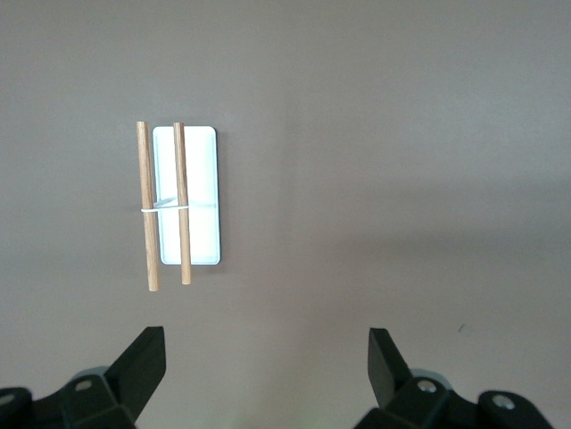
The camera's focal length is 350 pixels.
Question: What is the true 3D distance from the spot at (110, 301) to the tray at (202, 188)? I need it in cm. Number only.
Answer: 28.2

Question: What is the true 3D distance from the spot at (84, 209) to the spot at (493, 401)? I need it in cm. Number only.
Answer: 66.8

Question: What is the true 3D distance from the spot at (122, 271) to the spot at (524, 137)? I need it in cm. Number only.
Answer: 74.1

